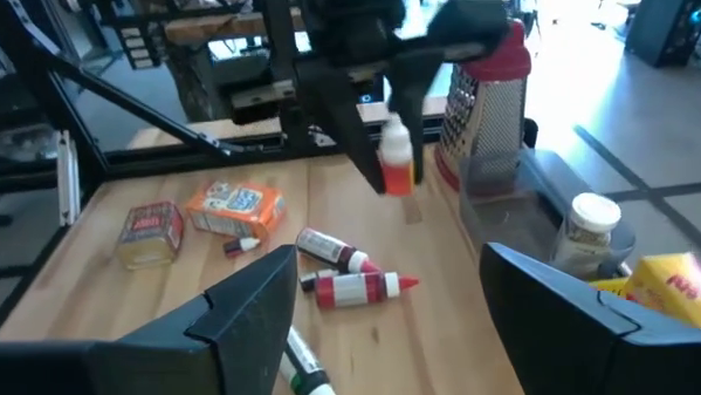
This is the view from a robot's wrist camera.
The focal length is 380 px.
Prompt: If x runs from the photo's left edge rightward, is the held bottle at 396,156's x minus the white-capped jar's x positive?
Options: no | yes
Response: no

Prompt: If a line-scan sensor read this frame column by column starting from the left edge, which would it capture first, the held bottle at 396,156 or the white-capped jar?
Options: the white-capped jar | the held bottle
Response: the held bottle

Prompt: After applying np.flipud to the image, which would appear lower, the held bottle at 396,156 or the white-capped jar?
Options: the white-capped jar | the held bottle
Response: the held bottle

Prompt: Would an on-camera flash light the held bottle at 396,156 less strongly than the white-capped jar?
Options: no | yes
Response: no

